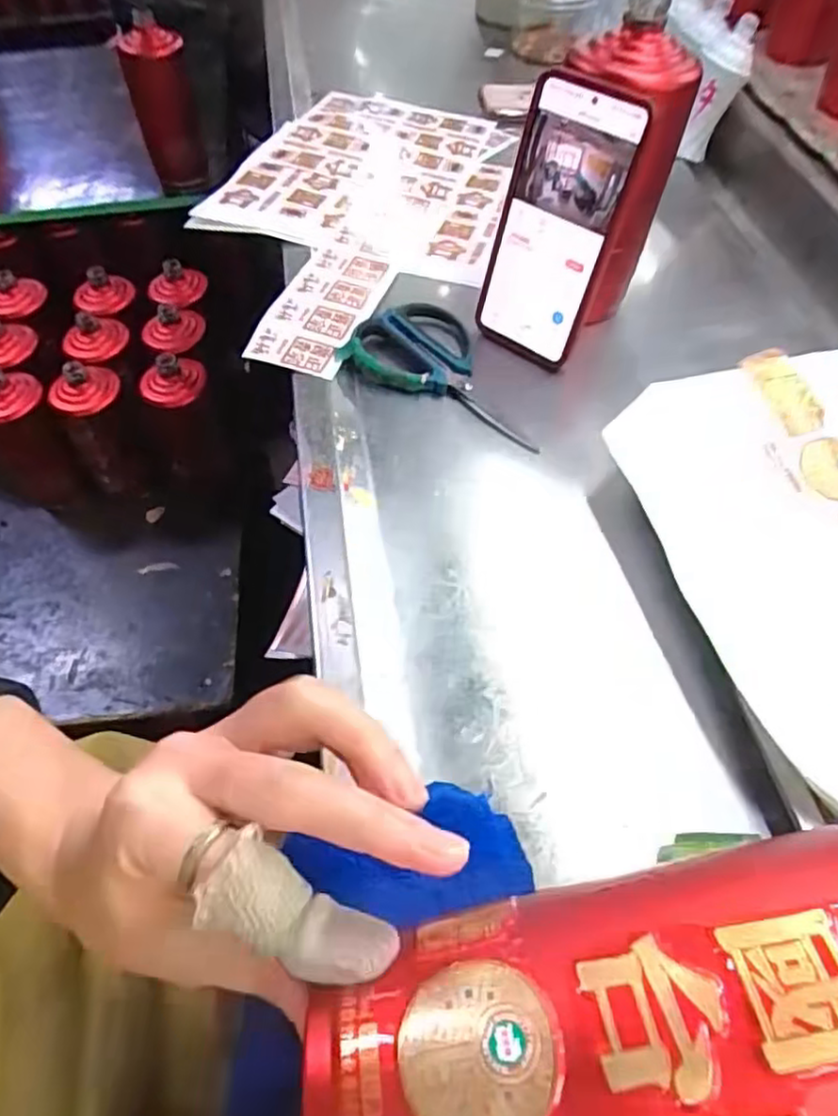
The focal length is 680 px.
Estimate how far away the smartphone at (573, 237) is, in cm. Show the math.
Edges: (598, 86), (524, 356)
Actual span parallel to the image plane ≈ 18.8 cm
Apparent span = √((598 - 524)² + (356 - 86)²) = 280 px
Distance from the camera = focal length · actual span / apparent span = 680 · 18.8 / 280 = 45.7 cm
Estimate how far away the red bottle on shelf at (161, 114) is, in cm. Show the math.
Edges: (137, 8), (194, 191)
Actual span parallel to the image plane ≈ 25.7 cm
Apparent span = √((194 - 137)² + (191 - 8)²) = 192 px
Distance from the camera = focal length · actual span / apparent span = 680 · 25.7 / 192 = 91.0 cm
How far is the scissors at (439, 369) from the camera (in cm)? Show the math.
Edges: (342, 363), (536, 447)
Actual span parallel to the image plane ≈ 15.0 cm
Apparent span = √((536 - 342)² + (447 - 363)²) = 211 px
Distance from the camera = focal length · actual span / apparent span = 680 · 15.0 / 211 = 48.3 cm
